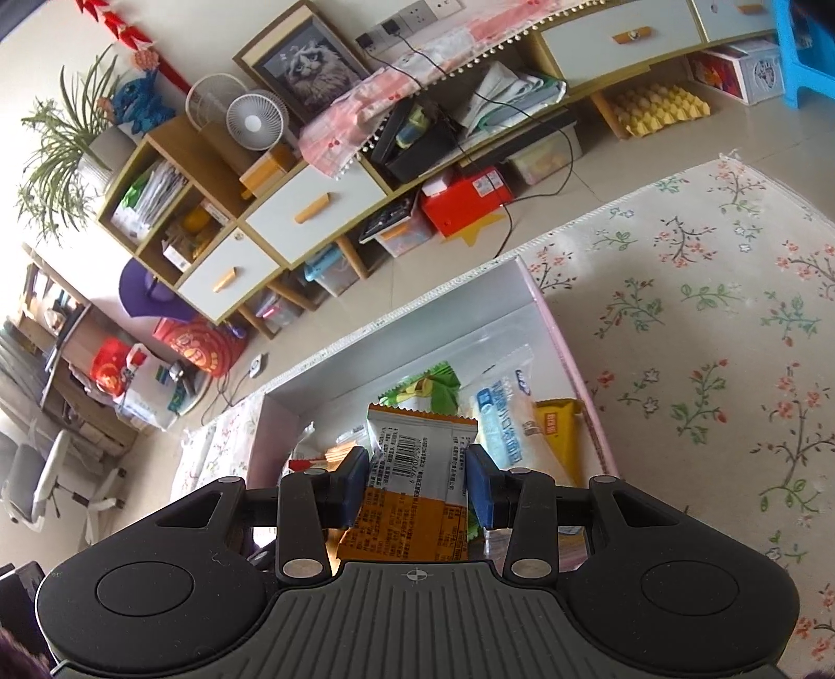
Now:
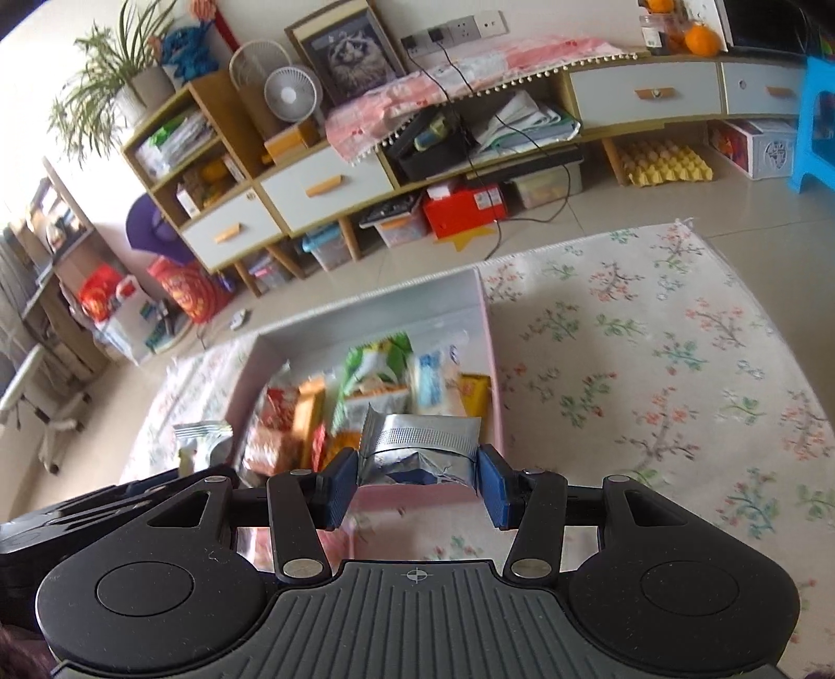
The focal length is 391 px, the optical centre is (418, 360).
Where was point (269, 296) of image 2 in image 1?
[282, 336]
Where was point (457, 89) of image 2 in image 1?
[428, 74]
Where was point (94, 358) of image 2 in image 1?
[121, 431]
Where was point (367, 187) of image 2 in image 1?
[358, 199]
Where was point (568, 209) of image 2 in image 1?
[574, 176]
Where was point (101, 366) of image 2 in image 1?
[130, 438]
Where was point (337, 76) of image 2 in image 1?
[300, 93]
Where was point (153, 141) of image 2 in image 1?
[125, 203]
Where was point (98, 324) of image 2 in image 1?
[116, 399]
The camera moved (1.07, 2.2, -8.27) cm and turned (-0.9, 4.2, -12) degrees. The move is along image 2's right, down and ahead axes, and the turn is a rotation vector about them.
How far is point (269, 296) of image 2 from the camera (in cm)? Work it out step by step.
Same point in image 1: (282, 336)
Lens distortion: too large to triangulate
Depth ≈ 134.6 cm
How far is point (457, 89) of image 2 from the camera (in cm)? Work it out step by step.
Same point in image 1: (428, 74)
Lens distortion: too large to triangulate
Depth ≈ 79.0 cm
